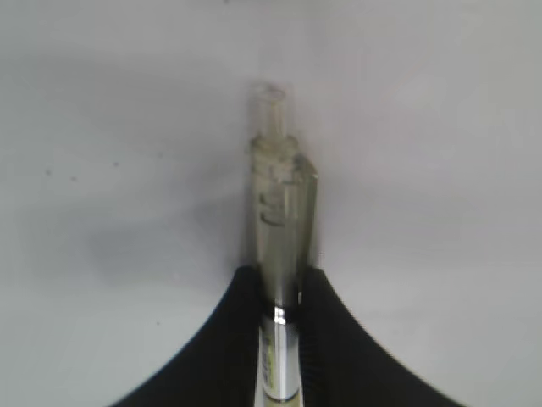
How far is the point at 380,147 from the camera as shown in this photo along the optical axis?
99 mm

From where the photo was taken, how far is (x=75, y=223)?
0.353 ft

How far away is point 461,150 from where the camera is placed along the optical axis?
0.10 metres

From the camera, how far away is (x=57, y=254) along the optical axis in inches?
4.44

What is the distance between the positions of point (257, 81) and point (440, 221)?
0.205ft

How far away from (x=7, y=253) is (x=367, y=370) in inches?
3.80

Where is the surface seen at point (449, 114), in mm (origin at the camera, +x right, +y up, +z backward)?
(40, 17, -95)

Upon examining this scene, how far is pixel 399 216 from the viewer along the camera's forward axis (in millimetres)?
111

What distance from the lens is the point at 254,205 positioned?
10.1cm

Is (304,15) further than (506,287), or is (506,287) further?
(506,287)

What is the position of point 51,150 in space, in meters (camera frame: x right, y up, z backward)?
(-0.050, 0.009, -0.096)

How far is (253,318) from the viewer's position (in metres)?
0.09

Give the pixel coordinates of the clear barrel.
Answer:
[278, 253]

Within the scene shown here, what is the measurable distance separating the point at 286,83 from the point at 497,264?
0.275 ft

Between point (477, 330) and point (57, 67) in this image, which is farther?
point (477, 330)

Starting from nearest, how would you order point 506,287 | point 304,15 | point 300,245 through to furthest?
point 304,15 < point 300,245 < point 506,287

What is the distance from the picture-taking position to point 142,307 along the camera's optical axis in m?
0.13
